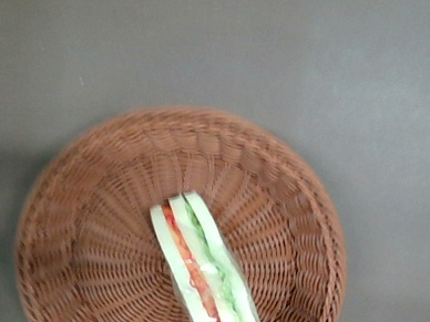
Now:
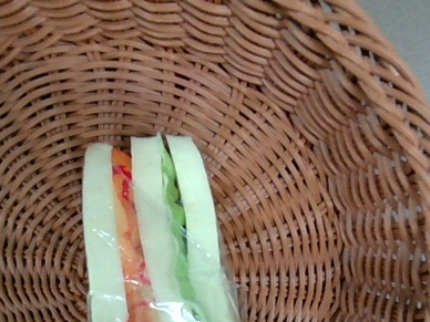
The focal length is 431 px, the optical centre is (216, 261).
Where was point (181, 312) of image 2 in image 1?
[211, 268]
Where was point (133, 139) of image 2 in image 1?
[170, 200]
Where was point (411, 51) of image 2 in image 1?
[291, 114]
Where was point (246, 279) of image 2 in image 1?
[244, 250]
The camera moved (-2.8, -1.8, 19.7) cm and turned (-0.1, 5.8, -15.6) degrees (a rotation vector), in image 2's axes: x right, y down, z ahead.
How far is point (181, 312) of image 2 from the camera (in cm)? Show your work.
Same point in image 1: (211, 268)
Lens distortion: small
Without the rotation = (211, 268) rotated by (0.1, -5.8, 15.6) degrees = (166, 260)
Disparity in y = 260 − 312 = -52 px
Pixels from centre = 260 − 261 = -1 px
Depth = (focal length × move down − pixels from centre × move ahead) ÷ disparity = (431 × (-1.8) − (-1) × 19.7) ÷ (-52) = (-775.8 − (-19.7)) ÷ (-52) = -756.1 ÷ (-52) = 14.5 cm
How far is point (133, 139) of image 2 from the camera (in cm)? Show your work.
Same point in image 1: (170, 200)
Lens distortion: small
Without the rotation = (170, 200) rotated by (0.1, -5.8, 15.6) degrees = (144, 182)
Disparity in y = 182 − 139 = 43 px
Pixels from centre = 182 − 261 = -79 px
Depth = (focal length × move down − pixels from centre × move ahead) ÷ disparity = (431 × (-1.8) − (-79) × 19.7) ÷ 43 = (-775.8 − (-1556.3)) ÷ 43 = 780.5 ÷ 43 = 18.2 cm
